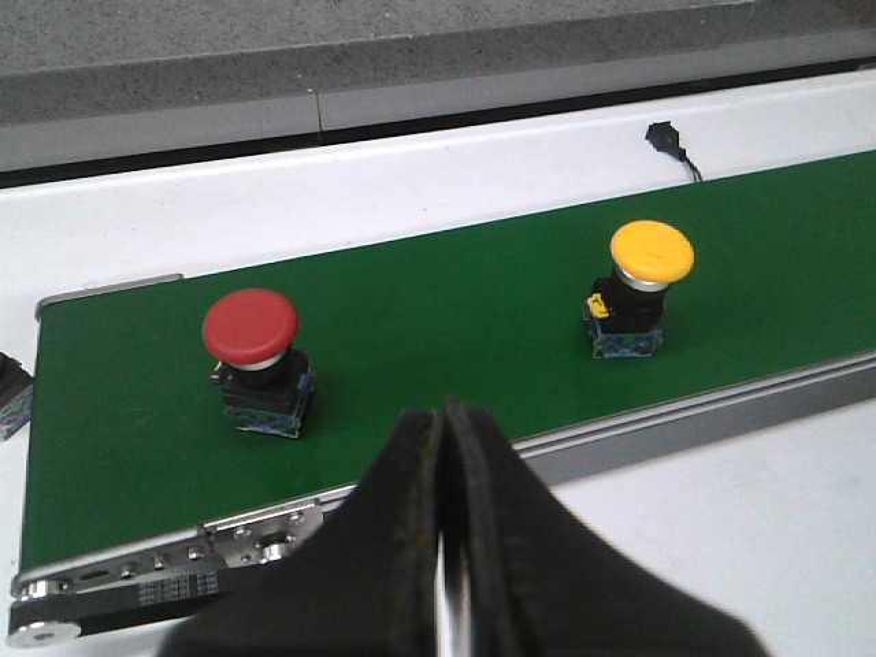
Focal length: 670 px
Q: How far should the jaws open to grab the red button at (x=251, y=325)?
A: 1.5 in
